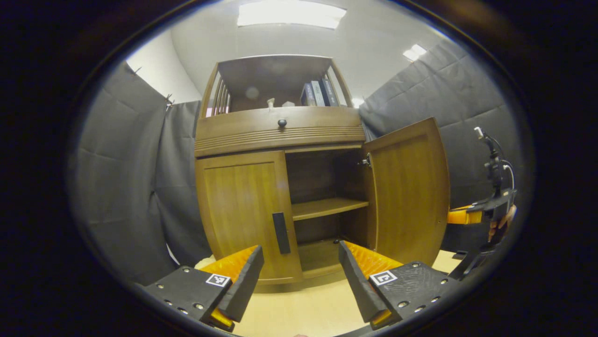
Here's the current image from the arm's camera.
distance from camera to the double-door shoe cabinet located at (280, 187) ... 0.436 metres
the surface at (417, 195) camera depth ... 0.279 metres
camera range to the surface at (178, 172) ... 0.800 metres
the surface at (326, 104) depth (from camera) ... 0.684 metres
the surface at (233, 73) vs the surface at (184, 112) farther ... The surface at (184, 112)
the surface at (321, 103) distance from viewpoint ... 0.665 metres
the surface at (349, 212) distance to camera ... 0.697 metres
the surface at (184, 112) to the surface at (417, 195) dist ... 1.546 metres
